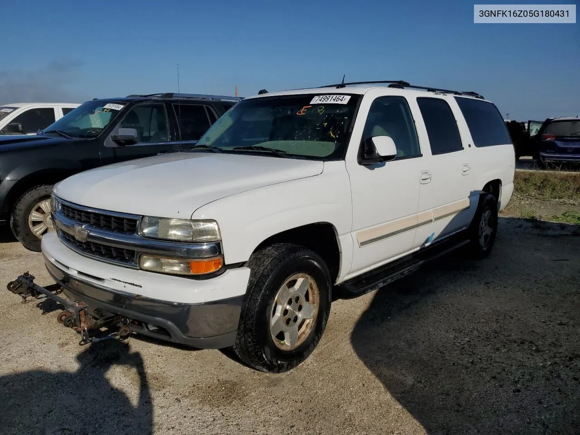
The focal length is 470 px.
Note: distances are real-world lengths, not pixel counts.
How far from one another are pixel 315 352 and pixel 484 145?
3.28 m

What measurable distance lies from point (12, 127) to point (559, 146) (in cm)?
1328

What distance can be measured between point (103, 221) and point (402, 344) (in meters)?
2.33

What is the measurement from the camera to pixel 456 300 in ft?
14.8

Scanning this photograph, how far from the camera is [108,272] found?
284cm

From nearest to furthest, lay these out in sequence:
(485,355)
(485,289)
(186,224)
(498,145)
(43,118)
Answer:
(186,224) < (485,355) < (485,289) < (498,145) < (43,118)

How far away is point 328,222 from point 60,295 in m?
2.61

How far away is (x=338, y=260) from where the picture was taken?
11.6 ft

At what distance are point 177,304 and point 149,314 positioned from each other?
0.73ft

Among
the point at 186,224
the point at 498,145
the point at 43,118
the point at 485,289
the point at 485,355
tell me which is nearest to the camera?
the point at 186,224

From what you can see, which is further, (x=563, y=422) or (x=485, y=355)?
(x=485, y=355)

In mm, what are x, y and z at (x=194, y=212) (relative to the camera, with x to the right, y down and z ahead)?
(-527, -26, 2623)

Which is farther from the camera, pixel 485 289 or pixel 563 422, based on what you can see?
pixel 485 289

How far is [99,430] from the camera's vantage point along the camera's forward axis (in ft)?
8.56

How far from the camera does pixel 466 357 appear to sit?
11.2 feet

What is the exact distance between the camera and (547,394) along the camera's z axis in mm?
2945

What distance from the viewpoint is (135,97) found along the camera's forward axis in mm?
6836

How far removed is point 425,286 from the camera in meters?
4.93

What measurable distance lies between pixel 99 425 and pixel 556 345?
3229 millimetres

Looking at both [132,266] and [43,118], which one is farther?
[43,118]

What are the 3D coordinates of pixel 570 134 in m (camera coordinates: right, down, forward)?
(7.83, -2.31, 13.23)

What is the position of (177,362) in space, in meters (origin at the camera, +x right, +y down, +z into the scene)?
(-0.79, 1.02, 3.36)

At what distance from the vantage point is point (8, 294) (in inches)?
175
